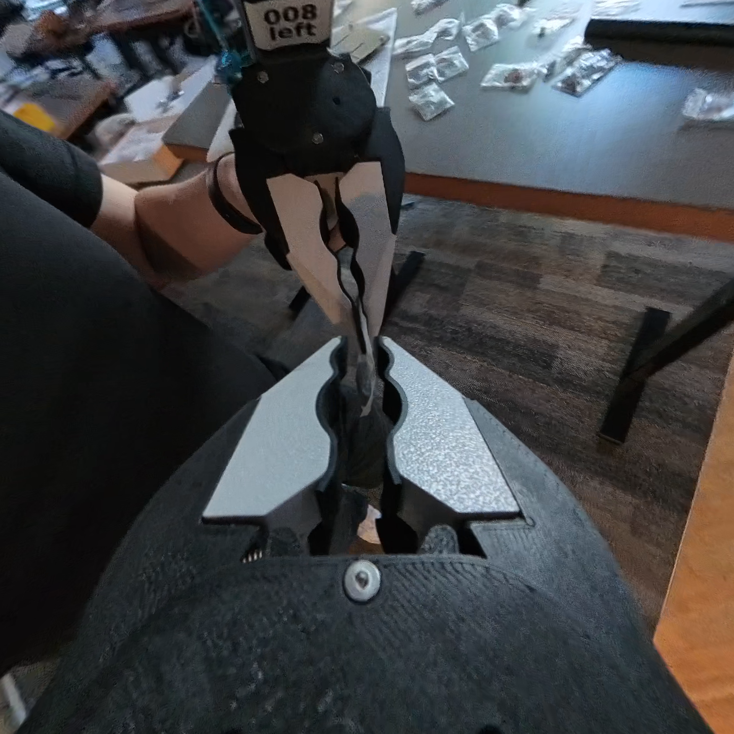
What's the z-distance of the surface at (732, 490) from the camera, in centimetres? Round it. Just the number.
95
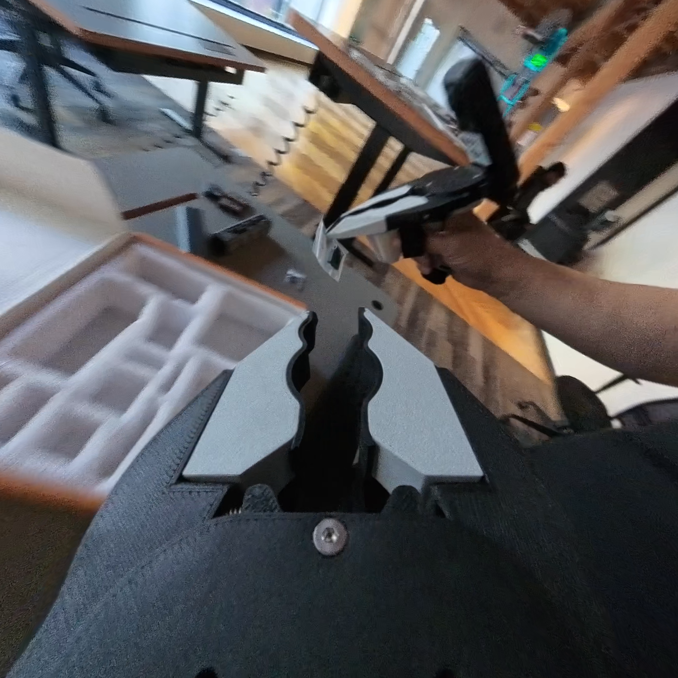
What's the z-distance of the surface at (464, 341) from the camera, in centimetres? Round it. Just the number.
240
